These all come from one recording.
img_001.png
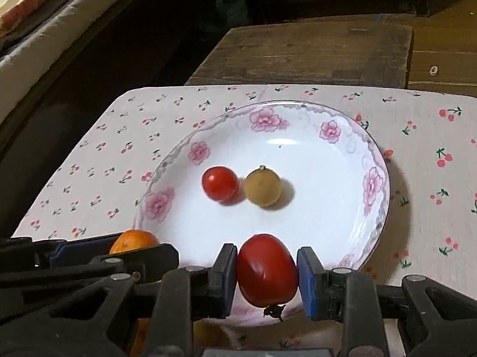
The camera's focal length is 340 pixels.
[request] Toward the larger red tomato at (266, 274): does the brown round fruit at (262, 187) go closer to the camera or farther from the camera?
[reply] closer
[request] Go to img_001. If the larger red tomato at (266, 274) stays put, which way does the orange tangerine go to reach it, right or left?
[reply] right
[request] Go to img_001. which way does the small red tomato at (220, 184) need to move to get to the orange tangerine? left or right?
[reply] left
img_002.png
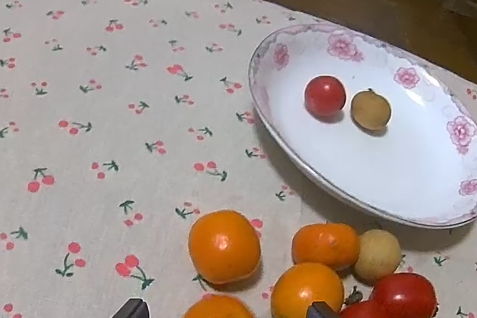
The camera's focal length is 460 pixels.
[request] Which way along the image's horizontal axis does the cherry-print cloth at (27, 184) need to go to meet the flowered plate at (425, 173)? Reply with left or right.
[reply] right
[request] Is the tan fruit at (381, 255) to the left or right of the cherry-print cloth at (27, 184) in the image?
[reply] right
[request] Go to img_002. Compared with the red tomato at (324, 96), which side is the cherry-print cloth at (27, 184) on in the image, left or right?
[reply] left
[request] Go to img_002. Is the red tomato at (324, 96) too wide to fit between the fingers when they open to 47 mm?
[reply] No.
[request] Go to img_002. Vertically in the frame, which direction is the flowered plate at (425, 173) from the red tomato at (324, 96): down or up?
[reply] down
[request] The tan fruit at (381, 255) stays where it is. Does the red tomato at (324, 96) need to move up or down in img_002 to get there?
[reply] down
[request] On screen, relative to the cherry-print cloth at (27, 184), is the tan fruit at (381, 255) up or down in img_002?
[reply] down
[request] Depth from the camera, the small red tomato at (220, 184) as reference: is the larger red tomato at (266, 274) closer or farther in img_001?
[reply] closer
